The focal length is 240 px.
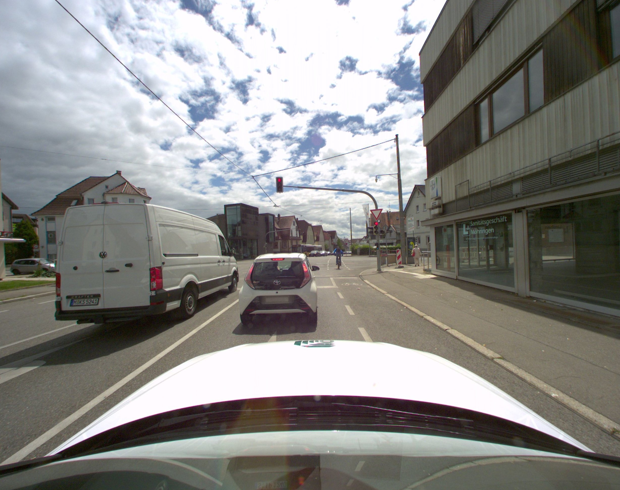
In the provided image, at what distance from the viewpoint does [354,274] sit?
1487cm

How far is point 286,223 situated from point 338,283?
54.4 meters

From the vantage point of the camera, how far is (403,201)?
75.4 ft

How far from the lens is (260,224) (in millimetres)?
49700

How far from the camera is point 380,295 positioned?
814cm

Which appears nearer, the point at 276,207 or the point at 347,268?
the point at 347,268

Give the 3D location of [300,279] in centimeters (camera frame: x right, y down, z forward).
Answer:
(-19, 69, 500)

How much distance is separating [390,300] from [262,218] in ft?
149

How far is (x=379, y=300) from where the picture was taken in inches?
285

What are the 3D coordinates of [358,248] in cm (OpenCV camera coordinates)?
(961, 58, 4847)

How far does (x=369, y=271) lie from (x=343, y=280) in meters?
3.97

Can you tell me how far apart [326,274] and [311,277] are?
9.60 metres

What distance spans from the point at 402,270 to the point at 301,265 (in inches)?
433

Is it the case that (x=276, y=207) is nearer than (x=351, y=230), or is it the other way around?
(x=276, y=207)

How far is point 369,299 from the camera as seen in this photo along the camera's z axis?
7.39 meters

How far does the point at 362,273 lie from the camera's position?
48.0ft

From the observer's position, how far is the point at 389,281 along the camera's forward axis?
10.5 metres

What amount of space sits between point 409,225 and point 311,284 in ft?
158

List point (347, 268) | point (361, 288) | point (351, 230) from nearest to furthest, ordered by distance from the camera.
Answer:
point (361, 288) → point (347, 268) → point (351, 230)

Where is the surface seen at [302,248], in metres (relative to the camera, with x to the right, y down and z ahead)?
(-1.54, 0.85, 54.14)

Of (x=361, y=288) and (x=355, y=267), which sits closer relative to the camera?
(x=361, y=288)

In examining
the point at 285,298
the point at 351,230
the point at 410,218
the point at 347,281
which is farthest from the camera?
the point at 351,230

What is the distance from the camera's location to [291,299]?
15.8 ft
